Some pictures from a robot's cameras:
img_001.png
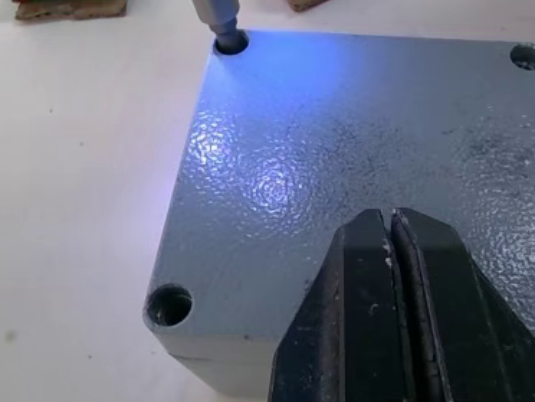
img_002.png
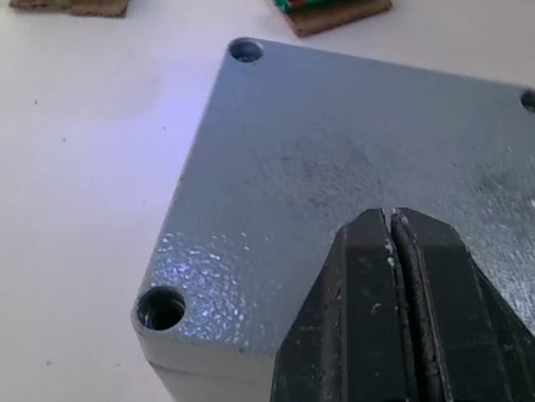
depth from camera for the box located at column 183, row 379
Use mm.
107
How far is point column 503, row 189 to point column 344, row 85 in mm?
40
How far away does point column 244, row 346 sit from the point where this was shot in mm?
88
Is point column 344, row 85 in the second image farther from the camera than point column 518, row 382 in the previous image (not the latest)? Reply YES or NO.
YES
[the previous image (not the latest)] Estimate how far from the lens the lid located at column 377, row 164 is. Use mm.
106
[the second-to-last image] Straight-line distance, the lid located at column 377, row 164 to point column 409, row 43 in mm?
32
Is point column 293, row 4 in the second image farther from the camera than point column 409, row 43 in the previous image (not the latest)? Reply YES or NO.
YES
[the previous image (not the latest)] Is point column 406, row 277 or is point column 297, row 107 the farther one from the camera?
point column 297, row 107
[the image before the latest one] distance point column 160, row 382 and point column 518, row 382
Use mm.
95
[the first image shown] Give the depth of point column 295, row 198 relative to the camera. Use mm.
105
